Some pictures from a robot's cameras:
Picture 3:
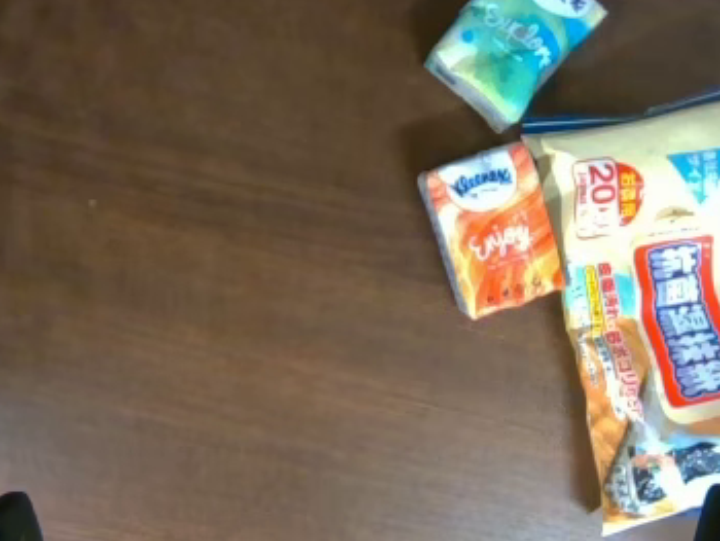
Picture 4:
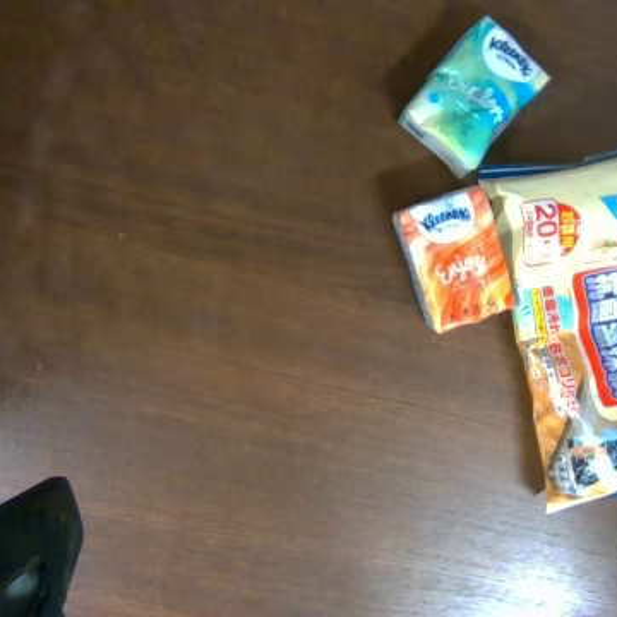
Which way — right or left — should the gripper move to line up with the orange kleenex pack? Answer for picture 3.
Right
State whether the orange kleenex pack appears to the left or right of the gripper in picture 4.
Right
